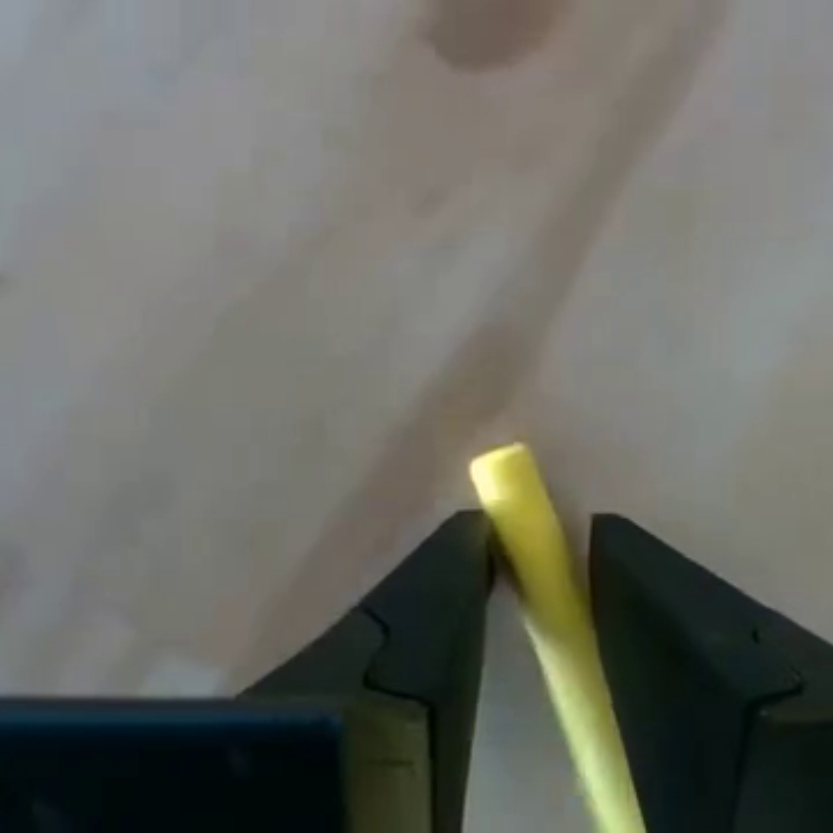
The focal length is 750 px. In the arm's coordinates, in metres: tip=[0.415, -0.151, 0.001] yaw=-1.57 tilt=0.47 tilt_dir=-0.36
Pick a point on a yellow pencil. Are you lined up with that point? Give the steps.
Yellow pencil: at (519, 498)
Spot straight below the gripper: (547, 554)
Gap right in the image ≈ -0.007 m
Gap up in the image ≈ 0.008 m
Image right, in the arm's axes = (cos(yaw), sin(yaw)) = (cos(-1.57), sin(-1.57)) = (0.001, -1.000)
Image up, in the arm's axes = (-sin(yaw), cos(yaw)) = (1.000, 0.001)
Move = gap right × image right + gap up × image up = -0.007 × (0.001, -1.000) + 0.008 × (1.000, 0.001) = (0.008, 0.007) m
Goal = tip + move = (0.415, -0.151) + (0.008, 0.007) = (0.423, -0.144) m
Length of the move = √(0.008² + 0.007²) = 0.011 m
Lined up (within 0.02 m)? 0.011 < 0.02, so yes
